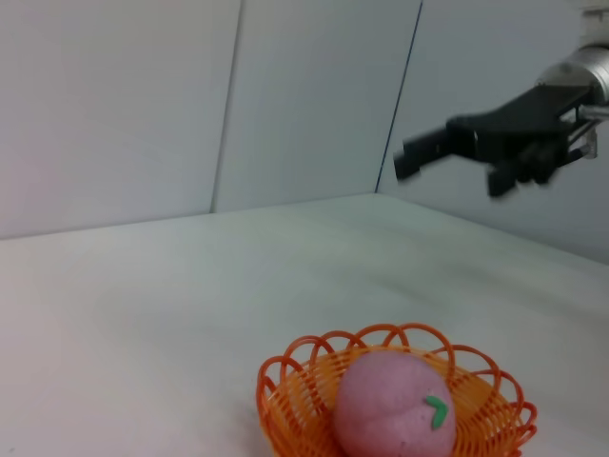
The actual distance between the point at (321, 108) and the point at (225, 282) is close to 34.1 centimetres.
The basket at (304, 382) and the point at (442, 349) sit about 11.1 centimetres from each other.
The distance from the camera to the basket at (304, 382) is 32.1 centimetres.
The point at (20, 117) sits 47.5 centimetres from the camera.
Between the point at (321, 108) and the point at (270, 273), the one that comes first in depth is the point at (270, 273).
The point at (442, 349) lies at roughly 38.4 centimetres from the camera.
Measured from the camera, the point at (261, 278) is 51.9 centimetres away.
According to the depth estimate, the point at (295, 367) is 32.2 centimetres from the camera.
